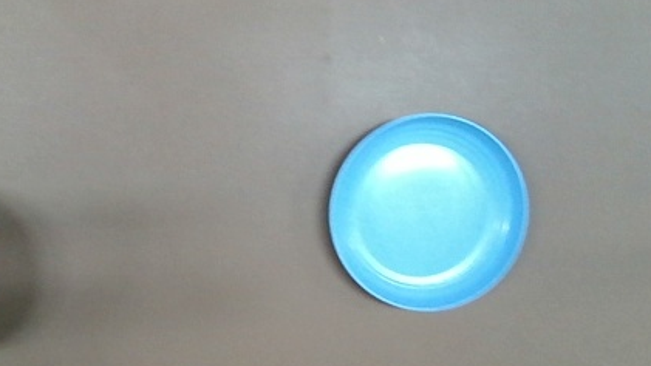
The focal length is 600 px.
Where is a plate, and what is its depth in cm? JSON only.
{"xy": [429, 212], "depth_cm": 60.2}
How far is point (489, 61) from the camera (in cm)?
59.6
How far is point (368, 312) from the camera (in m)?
0.617
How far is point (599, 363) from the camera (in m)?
0.624
